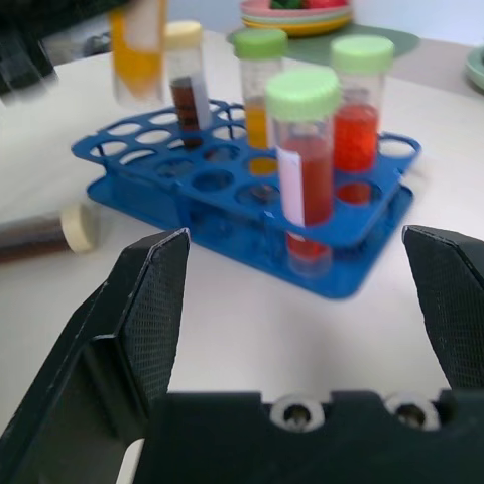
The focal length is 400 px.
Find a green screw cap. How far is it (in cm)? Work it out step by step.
Pixel: (256, 44)
Edge pixels: (234, 43), (287, 43)
Size in the image = 287 - 234 = 53 px
Real size ≈ 3.4 cm
Depth = focal length * real size / size in the image = 400 * 3.4 / 53 = 25.7 cm
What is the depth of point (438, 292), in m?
0.09
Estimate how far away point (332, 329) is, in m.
0.21
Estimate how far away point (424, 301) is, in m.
0.09
